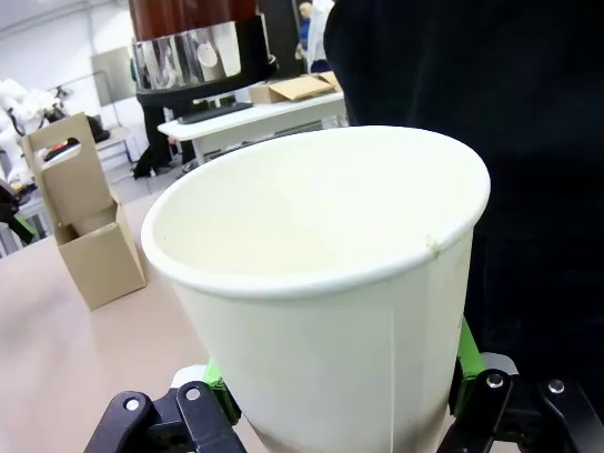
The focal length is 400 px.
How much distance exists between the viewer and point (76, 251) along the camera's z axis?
420 millimetres

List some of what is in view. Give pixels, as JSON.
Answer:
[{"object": "cup", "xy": [330, 282]}, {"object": "carafe", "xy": [194, 26]}]

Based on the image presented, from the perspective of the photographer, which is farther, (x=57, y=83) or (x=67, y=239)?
(x=57, y=83)

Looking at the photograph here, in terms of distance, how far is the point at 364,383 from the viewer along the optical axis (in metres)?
0.08

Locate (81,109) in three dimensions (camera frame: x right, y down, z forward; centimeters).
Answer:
(-335.7, -175.9, 534.0)

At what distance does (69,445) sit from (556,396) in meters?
0.34

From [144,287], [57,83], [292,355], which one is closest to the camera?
[292,355]

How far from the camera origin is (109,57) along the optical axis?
5.32m

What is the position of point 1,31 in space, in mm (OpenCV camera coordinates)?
(-4464, -2836, 4259)

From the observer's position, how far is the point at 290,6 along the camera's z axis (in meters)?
5.80

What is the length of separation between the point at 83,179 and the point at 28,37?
6.17m

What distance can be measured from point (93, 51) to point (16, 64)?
125.9 cm

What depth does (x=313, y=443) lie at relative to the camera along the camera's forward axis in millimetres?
91

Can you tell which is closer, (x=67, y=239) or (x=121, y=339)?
(x=121, y=339)

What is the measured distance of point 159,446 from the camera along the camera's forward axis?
9.3cm

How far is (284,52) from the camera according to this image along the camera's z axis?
20.178 ft

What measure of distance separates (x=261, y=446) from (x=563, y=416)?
217mm

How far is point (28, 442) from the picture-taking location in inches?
10.21
